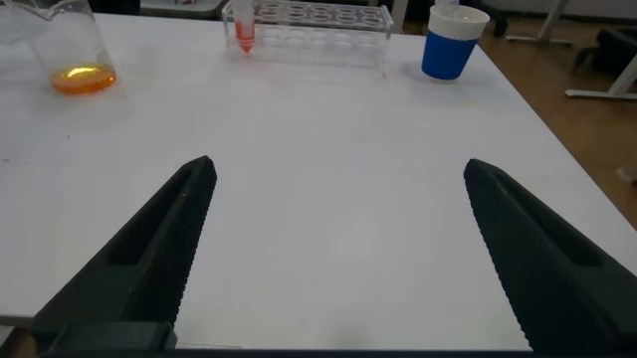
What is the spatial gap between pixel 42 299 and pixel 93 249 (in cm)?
4.5

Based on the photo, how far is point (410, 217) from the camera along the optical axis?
0.30m

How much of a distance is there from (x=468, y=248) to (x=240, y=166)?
0.23 m

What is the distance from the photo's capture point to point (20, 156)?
32.5cm

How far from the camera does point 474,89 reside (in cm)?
47.8

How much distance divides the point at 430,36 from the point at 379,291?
1.244 feet

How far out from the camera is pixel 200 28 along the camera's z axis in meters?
0.59

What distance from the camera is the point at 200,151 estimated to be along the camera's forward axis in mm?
347

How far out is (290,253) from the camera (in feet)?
0.87

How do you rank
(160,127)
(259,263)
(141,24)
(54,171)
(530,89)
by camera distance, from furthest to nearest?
(530,89) > (141,24) > (160,127) > (54,171) > (259,263)

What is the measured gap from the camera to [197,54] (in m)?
0.51

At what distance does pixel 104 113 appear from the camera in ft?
1.26

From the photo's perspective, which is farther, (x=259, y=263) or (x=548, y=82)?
(x=548, y=82)

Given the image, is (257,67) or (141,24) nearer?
(257,67)

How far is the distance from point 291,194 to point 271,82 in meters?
0.22

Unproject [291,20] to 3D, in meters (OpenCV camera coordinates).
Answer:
(-0.037, -0.238, 0.472)

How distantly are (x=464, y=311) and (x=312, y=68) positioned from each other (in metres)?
0.40

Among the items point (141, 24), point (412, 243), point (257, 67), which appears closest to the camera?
point (412, 243)

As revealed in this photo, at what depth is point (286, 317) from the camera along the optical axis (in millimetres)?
228

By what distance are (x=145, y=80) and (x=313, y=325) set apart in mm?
406

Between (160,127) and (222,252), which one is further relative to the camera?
(160,127)

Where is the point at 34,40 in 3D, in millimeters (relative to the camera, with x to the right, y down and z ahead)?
(-317, -160, 360)

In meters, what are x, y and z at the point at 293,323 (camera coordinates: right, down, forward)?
(-0.016, 0.099, 0.225)
